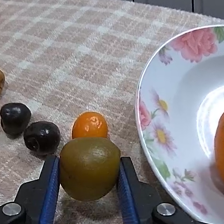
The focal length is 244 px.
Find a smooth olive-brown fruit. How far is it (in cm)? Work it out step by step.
Pixel: (90, 168)
Endpoints: (59, 169), (119, 169)
Size in the image = 119 − 59 = 60 px
Real size ≈ 2.8 cm
Distance = focal length × real size / size in the image = 244 × 2.8 / 60 = 11.4 cm
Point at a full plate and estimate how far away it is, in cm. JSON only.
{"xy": [167, 73], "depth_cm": 16.1}
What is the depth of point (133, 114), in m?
0.175
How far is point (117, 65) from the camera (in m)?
0.214
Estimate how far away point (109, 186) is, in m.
0.111
